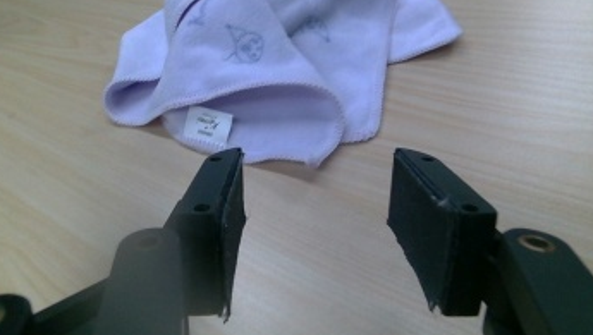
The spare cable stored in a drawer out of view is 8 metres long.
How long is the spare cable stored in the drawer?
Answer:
The spare cable is 8 metres long.
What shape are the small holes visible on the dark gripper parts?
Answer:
Round
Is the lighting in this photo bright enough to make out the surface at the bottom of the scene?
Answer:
Yes, the scene is lit well enough to see the surface clearly.
Pixel <85, 282> vs the small label at pixel <208, 124>: is the first one farther from the camera? Write 1 for yes and 0 for no.
Answer:
0
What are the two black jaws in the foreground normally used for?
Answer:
They are normally used for gripping and picking up objects.
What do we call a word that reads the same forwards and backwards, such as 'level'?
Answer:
A word that reads the same in both directions is called a palindrome.
